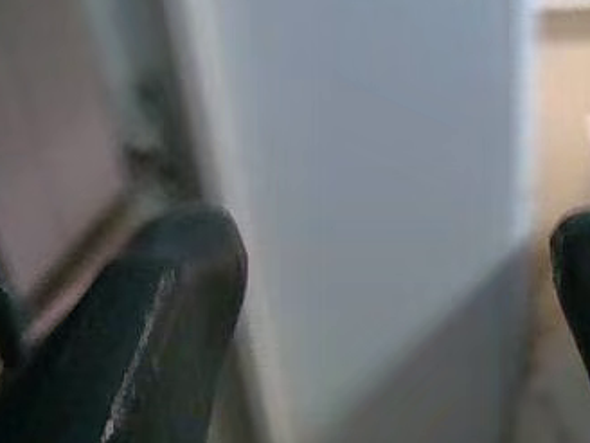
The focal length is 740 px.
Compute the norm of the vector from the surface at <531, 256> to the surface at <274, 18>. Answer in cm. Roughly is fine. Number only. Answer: 17
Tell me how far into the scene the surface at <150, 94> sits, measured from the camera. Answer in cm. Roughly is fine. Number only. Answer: 33
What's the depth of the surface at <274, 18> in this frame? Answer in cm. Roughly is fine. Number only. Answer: 31
